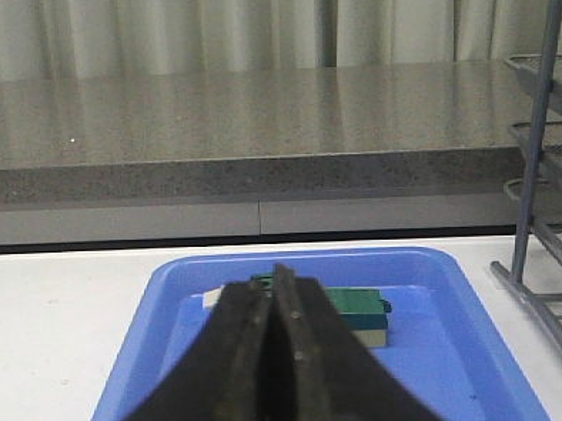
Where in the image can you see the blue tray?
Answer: 482,346
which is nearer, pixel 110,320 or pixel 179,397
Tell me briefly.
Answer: Of pixel 110,320 and pixel 179,397, the one in front from the camera's view is pixel 179,397.
